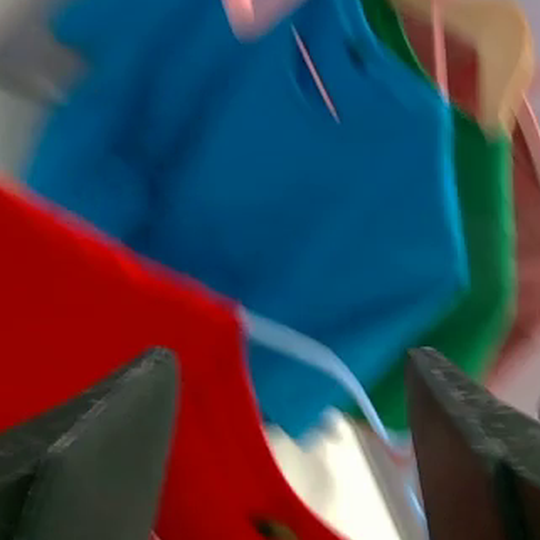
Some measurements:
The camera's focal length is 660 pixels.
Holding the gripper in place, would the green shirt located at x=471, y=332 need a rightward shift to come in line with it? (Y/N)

N

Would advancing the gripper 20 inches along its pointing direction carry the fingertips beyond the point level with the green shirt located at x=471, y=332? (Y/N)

Y

